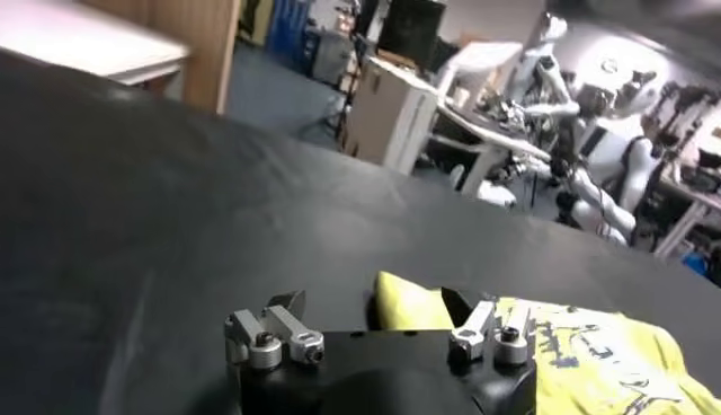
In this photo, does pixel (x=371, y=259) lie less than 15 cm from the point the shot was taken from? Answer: No.
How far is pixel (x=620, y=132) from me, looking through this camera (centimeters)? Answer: 183.4 cm.
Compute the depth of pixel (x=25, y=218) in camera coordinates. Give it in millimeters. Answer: 253 mm.
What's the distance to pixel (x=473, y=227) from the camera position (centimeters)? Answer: 52.6 cm.
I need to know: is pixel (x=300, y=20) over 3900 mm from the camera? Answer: Yes.
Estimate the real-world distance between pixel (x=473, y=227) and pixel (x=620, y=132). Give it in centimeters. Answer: 178.1 cm.
